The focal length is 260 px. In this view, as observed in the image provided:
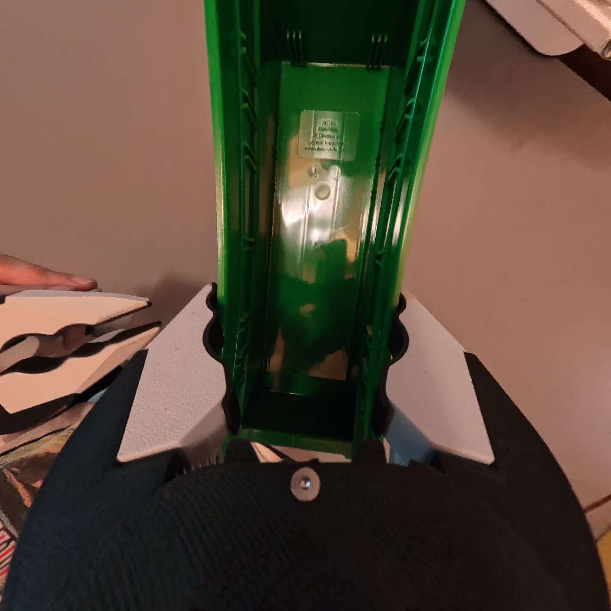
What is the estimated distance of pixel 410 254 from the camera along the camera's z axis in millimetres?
301

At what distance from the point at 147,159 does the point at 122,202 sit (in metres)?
0.067

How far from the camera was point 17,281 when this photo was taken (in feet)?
0.527

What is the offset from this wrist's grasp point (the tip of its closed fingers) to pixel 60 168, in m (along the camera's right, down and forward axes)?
(-0.310, -0.159, 0.171)

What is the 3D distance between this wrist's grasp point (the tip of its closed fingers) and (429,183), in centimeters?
21.3

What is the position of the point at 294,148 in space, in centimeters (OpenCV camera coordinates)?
(-0.7, -10.8, 17.7)

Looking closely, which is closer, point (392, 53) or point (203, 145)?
point (392, 53)

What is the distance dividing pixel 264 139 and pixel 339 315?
128 mm

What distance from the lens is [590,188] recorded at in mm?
254

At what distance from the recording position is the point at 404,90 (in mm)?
135

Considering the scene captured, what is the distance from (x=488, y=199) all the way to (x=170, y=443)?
13.39 inches

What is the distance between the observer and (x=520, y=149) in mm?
252

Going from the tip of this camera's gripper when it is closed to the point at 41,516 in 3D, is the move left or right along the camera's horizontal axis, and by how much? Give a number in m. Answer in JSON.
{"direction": "left", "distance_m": 0.050}

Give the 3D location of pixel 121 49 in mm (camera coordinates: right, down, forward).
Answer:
(-194, -269, 270)

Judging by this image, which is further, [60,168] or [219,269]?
[60,168]

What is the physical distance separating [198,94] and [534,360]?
0.502 meters

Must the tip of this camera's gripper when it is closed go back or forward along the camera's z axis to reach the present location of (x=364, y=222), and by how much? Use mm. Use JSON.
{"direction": "forward", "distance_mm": 27}

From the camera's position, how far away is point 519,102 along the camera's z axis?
9.43 inches

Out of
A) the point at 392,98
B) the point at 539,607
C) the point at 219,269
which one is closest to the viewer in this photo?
the point at 539,607

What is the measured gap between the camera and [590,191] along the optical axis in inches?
10.05

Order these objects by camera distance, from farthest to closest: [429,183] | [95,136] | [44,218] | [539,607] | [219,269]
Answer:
[44,218] → [95,136] → [429,183] → [219,269] → [539,607]

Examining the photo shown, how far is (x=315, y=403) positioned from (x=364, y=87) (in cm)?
22.5

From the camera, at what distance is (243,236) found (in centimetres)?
14.0

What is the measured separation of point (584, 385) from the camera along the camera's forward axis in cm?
32.5

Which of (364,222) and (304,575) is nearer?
(304,575)

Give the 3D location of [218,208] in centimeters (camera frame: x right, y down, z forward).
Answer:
(-3.9, -4.4, 11.5)

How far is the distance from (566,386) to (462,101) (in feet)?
1.186
